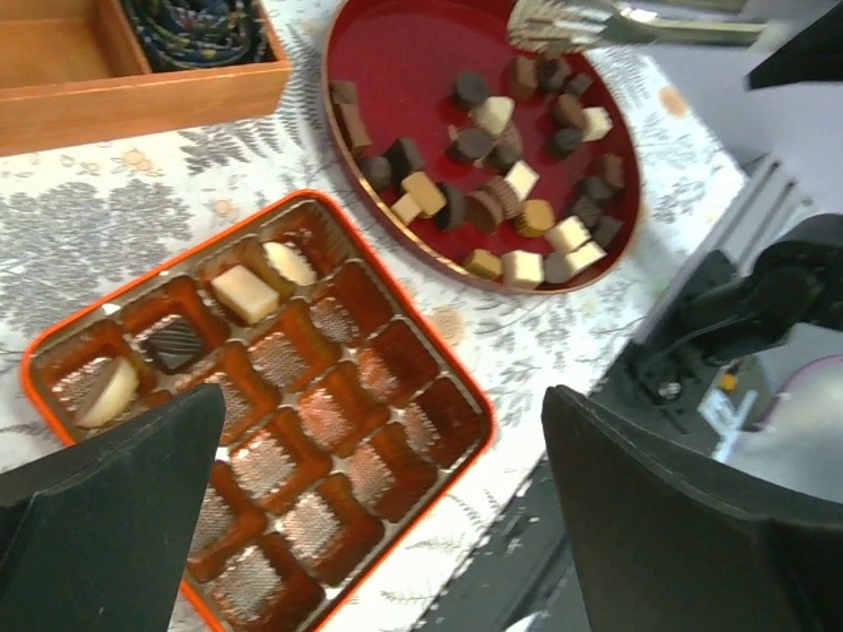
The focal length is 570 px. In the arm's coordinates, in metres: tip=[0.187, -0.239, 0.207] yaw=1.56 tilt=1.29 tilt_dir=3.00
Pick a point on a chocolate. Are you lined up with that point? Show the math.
Chocolate: at (472, 91)
Where the gripper would land if lowered vertically: (247, 473)
Error right in the image: about 0.147 m
Error up in the image: about 0.310 m
Image right, in the arm's axes = (cos(yaw), sin(yaw)) = (cos(1.56), sin(1.56)) = (0.011, 1.000)
Image up, in the arm's axes = (-sin(yaw), cos(yaw)) = (-1.000, 0.011)
Move = error right * image right + error up * image up = 0.147 * (0.011, 1.000) + 0.310 * (-1.000, 0.011) = (-0.308, 0.150) m
Goal = tip + move = (0.187, -0.239) + (-0.308, 0.150) = (-0.121, -0.089) m
Distance to move = sqrt((-0.308)^2 + 0.150^2) = 0.343 m
Lined up (within 0.02 m)? 0.343 >= 0.02, so no
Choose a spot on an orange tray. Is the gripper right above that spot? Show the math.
Orange tray: at (358, 411)
Where the gripper would land if lowered vertically: (247, 473)
Error right in the image: about 0.057 m
Error up in the image: about 0.037 m
Image right, in the arm's axes = (cos(yaw), sin(yaw)) = (cos(1.56), sin(1.56)) = (0.011, 1.000)
Image up, in the arm's axes = (-sin(yaw), cos(yaw)) = (-1.000, 0.011)
Move = error right * image right + error up * image up = 0.057 * (0.011, 1.000) + 0.037 * (-1.000, 0.011) = (-0.036, 0.057) m
Goal = tip + move = (0.187, -0.239) + (-0.036, 0.057) = (0.151, -0.182) m
Distance to move = sqrt((-0.036)^2 + 0.057^2) = 0.067 m
Lined up (within 0.02 m)? 0.067 >= 0.02, so no
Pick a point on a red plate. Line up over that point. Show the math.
Red plate: at (402, 42)
Where the gripper would land if lowered vertically: (247, 473)
Error right in the image: about 0.092 m
Error up in the image: about 0.356 m
Image right, in the arm's axes = (cos(yaw), sin(yaw)) = (cos(1.56), sin(1.56)) = (0.011, 1.000)
Image up, in the arm's axes = (-sin(yaw), cos(yaw)) = (-1.000, 0.011)
Move = error right * image right + error up * image up = 0.092 * (0.011, 1.000) + 0.356 * (-1.000, 0.011) = (-0.355, 0.096) m
Goal = tip + move = (0.187, -0.239) + (-0.355, 0.096) = (-0.168, -0.143) m
Distance to move = sqrt((-0.355)^2 + 0.096^2) = 0.368 m
Lined up before the move (within 0.02 m)? 0.368 >= 0.02, so no
